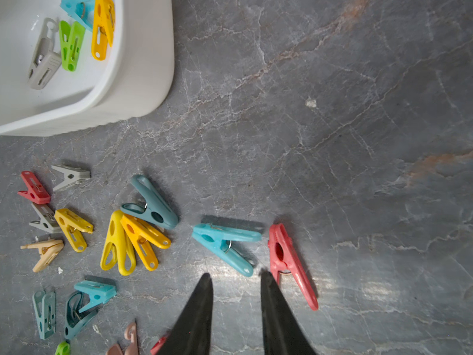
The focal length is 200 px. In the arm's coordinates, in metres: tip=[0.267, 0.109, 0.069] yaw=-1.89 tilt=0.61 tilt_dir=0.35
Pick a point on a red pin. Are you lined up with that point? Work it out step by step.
Red pin: at (291, 264)
Where the gripper would land if lowered straight down: (265, 244)
Error right in the image ≈ 0.021 m
Error up in the image ≈ -0.006 m
Image right, in the arm's axes = (cos(yaw), sin(yaw)) = (cos(-1.89), sin(-1.89)) = (-0.314, -0.949)
Image up, in the arm's axes = (-sin(yaw), cos(yaw)) = (0.949, -0.314)
Move = error right * image right + error up * image up = 0.021 * (-0.314, -0.949) + (-0.006) * (0.949, -0.314) = (-0.012, -0.018) m
New position = tip + move = (0.267, 0.109) + (-0.012, -0.018) = (0.255, 0.091) m
Length of the move = sqrt((-0.012)^2 + (-0.018)^2) = 0.022 m
Lined up (within 0.02 m)? 0.022 >= 0.02, so no
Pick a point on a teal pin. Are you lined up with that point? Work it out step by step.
Teal pin: at (223, 246)
Where the gripper would land if lowered straight down: (265, 244)
Error right in the image ≈ -0.031 m
Error up in the image ≈ -0.004 m
Image right, in the arm's axes = (cos(yaw), sin(yaw)) = (cos(-1.89), sin(-1.89)) = (-0.314, -0.949)
Image up, in the arm's axes = (-sin(yaw), cos(yaw)) = (0.949, -0.314)
Move = error right * image right + error up * image up = -0.031 * (-0.314, -0.949) + (-0.004) * (0.949, -0.314) = (0.006, 0.031) m
New position = tip + move = (0.267, 0.109) + (0.006, 0.031) = (0.273, 0.140) m
Length of the move = sqrt(0.006^2 + 0.031^2) = 0.032 m
Lined up (within 0.02 m)? 0.032 >= 0.02, so no
